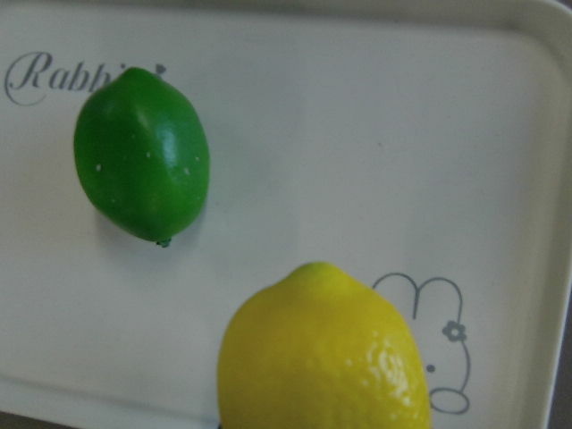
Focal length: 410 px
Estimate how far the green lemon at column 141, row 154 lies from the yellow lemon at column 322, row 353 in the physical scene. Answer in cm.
9.8
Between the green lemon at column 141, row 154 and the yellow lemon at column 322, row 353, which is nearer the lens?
yellow lemon
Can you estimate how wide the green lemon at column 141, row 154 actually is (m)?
0.064
